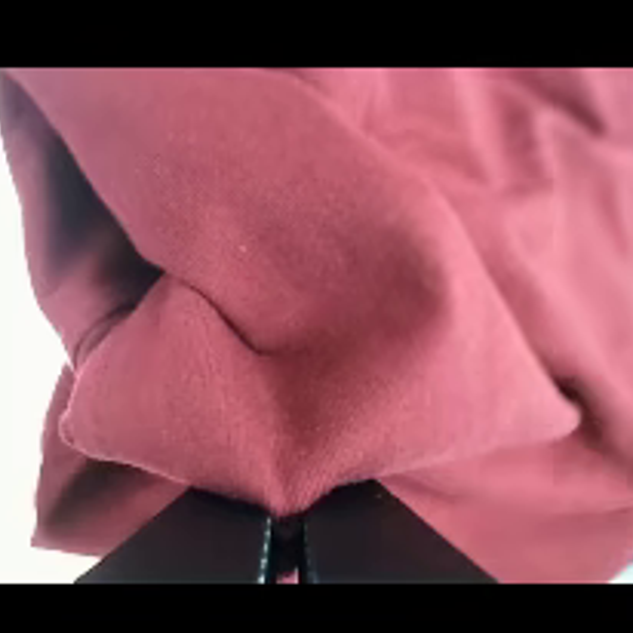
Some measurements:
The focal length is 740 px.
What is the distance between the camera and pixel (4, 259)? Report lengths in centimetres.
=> 22.6 centimetres.
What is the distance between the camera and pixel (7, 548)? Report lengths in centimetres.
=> 24.2 centimetres.
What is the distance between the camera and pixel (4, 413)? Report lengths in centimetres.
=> 23.4 centimetres.
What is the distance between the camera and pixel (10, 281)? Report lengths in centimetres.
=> 22.8 centimetres.
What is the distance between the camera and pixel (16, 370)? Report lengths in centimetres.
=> 23.3 centimetres.
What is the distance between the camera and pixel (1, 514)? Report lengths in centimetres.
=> 23.9 centimetres.
